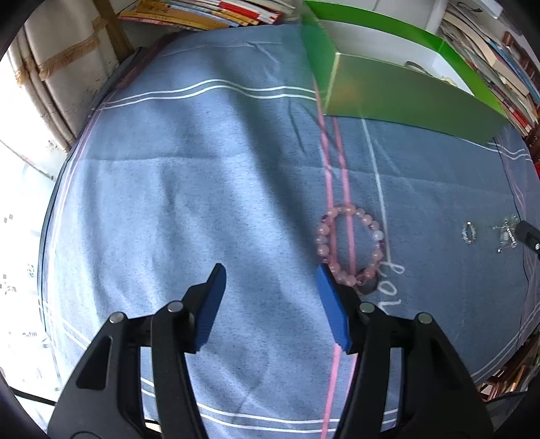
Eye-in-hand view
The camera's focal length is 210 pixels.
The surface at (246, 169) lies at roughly 0.16m from the camera.
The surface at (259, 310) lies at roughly 0.13m from the camera.
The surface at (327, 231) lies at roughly 0.15m from the camera.
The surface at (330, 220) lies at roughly 0.15m from the camera.
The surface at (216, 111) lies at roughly 0.18m from the camera.
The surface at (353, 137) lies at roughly 0.17m from the camera.
